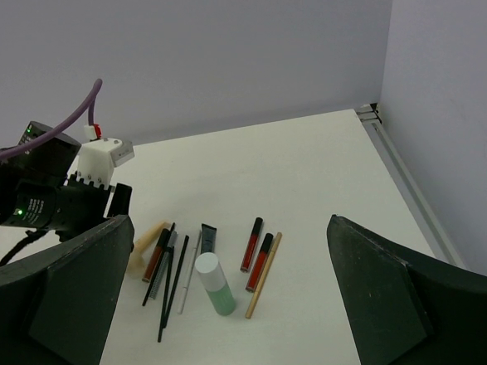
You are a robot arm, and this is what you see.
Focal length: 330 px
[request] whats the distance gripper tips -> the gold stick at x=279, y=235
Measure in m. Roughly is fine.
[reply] roughly 0.41 m
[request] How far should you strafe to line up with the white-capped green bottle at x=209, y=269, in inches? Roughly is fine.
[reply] For the white-capped green bottle at x=209, y=269: 1 in left.
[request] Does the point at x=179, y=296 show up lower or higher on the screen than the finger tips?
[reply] The point at x=179, y=296 is lower in the photo.
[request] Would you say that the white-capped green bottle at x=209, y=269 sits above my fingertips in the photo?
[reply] No.
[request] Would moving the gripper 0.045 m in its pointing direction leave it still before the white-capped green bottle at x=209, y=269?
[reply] yes
